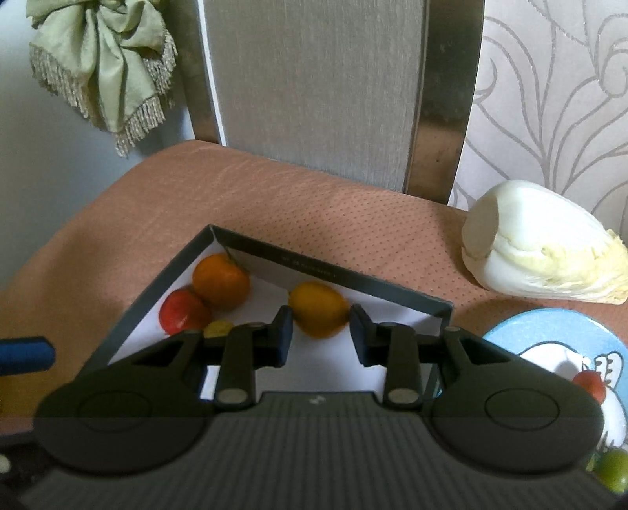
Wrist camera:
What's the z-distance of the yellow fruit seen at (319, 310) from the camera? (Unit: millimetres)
153 millimetres

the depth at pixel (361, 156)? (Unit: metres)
0.334 metres

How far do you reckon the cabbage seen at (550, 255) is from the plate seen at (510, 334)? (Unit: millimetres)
56 millimetres

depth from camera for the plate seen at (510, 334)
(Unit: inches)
5.5 inches

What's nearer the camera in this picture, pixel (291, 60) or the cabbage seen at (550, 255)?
the cabbage seen at (550, 255)

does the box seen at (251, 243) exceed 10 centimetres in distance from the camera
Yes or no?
yes

